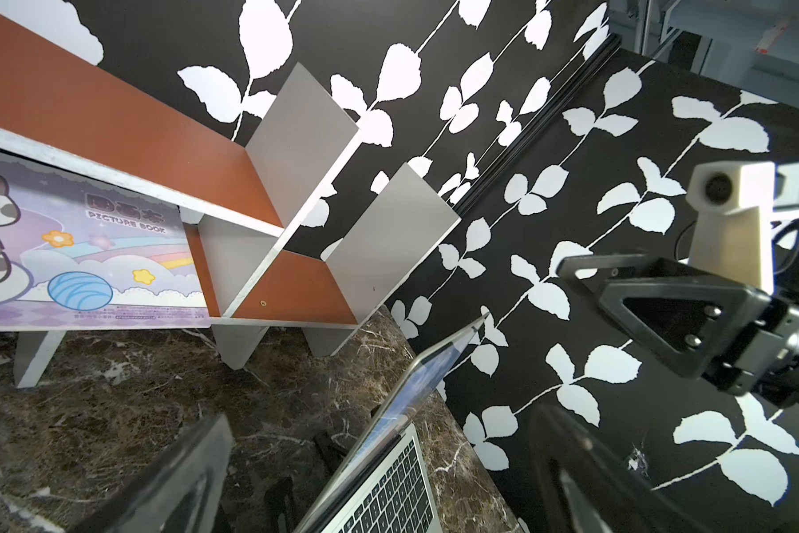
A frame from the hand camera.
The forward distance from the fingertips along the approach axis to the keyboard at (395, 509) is 13 cm.
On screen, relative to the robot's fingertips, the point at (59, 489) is lower.
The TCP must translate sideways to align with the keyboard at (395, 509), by 3 cm to the right.
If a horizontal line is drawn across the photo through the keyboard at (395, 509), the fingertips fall above it.
